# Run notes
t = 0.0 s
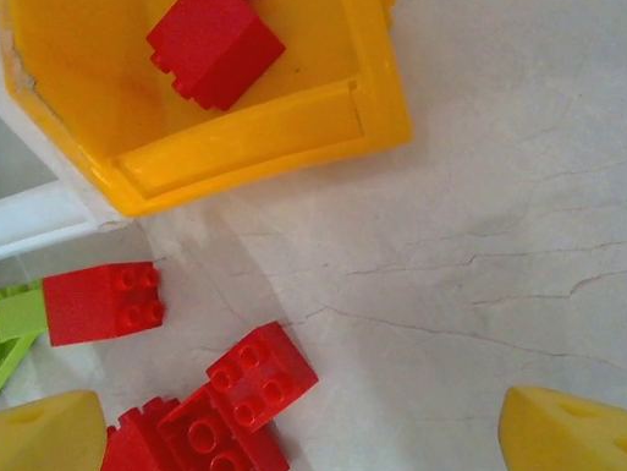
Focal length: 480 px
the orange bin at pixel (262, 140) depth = 16.7 cm
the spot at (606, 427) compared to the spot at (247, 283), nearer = the spot at (606, 427)
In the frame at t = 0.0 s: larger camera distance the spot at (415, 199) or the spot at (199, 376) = the spot at (199, 376)
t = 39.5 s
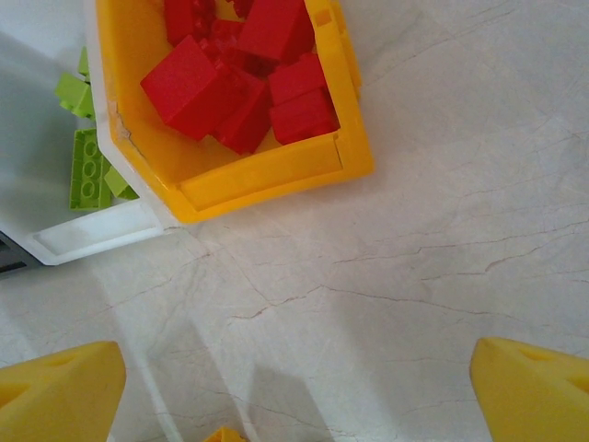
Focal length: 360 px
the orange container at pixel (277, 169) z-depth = 19.1 cm
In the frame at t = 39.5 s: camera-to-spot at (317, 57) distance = 19.5 cm
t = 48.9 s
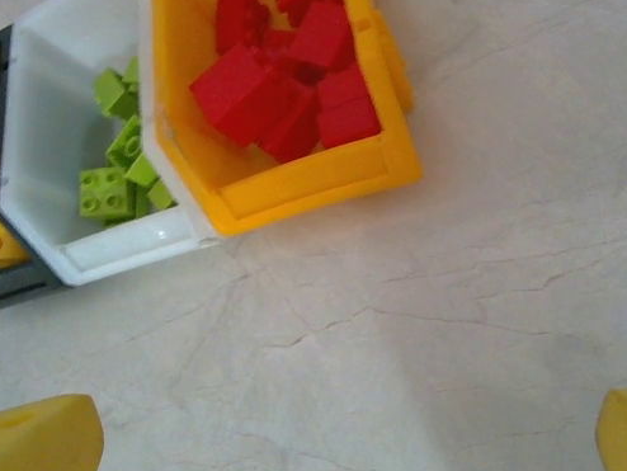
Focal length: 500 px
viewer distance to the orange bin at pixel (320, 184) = 25.7 cm
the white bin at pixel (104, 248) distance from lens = 31.0 cm
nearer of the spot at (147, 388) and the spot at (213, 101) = the spot at (213, 101)
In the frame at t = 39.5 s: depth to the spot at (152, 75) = 19.1 cm
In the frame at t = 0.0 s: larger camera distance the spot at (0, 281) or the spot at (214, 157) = the spot at (0, 281)
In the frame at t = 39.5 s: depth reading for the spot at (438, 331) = 19.4 cm
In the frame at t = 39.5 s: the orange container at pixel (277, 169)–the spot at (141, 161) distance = 7.1 cm
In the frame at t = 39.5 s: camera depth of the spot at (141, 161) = 18.8 cm
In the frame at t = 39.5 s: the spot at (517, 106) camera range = 18.9 cm
